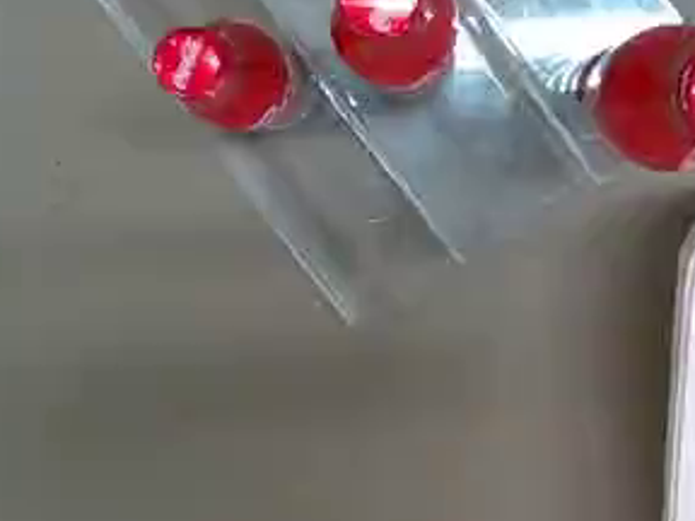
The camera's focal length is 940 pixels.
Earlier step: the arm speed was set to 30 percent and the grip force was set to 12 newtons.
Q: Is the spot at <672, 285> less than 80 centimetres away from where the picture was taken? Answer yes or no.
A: Yes
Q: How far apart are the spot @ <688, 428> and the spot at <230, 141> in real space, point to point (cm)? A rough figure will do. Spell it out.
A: Thirty-two centimetres
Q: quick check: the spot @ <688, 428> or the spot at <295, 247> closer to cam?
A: The spot @ <688, 428>
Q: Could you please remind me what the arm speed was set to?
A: The arm speed was set to 30 percent.
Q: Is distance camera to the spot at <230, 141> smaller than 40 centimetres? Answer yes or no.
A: No
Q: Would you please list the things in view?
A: Three red-capped bottles, clear dividers, a grey surface, a pale-edged object
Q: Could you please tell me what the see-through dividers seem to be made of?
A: Clear plastic
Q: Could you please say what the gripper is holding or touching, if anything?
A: No gripper is clearly visible, and nothing appears to be held.
